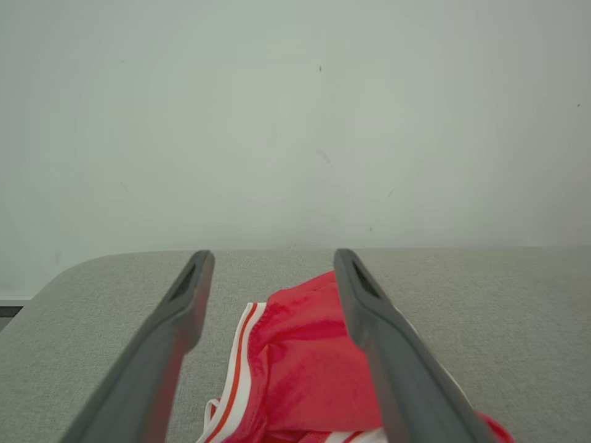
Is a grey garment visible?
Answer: No.
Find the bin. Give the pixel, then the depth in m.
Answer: I can't tell, because I don't see any bin.
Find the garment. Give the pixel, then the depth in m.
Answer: 297,369, 0.194 m
